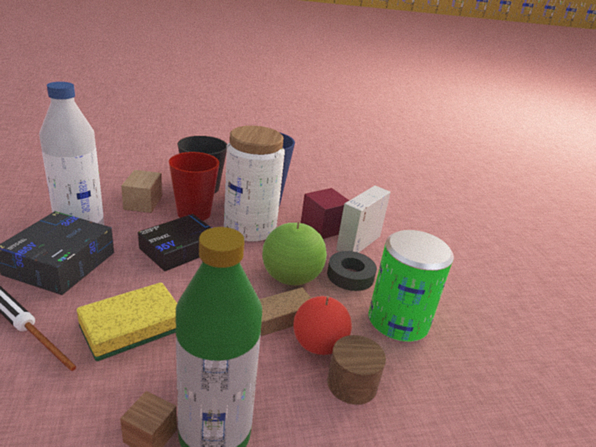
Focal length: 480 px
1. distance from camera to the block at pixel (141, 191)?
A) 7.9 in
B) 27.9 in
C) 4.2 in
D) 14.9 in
B
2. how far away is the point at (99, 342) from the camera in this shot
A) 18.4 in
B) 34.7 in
A
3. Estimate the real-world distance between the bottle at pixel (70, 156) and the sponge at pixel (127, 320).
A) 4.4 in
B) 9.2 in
B
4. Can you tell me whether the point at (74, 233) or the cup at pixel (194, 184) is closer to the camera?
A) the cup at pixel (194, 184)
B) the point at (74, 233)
B
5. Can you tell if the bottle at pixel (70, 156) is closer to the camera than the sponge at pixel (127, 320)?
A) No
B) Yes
A
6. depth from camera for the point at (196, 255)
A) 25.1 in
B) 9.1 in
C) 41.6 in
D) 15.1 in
A
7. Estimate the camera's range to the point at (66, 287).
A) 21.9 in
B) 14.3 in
A
